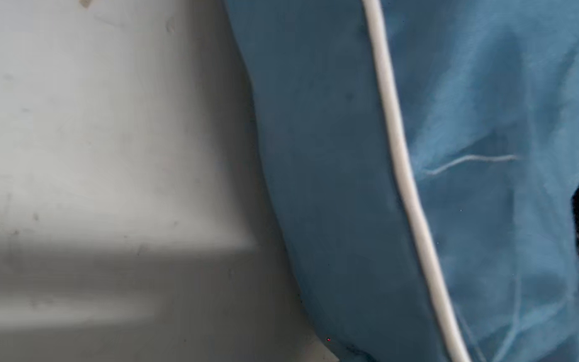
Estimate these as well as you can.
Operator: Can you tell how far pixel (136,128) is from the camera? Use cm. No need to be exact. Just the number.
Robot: 13
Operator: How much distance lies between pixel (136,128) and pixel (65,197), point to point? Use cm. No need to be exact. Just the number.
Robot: 3
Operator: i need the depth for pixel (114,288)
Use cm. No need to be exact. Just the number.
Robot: 12
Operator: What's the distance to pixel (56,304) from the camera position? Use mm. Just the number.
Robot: 104
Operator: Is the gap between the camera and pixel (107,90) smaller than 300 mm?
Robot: Yep.
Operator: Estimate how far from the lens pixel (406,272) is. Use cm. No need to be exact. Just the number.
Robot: 8
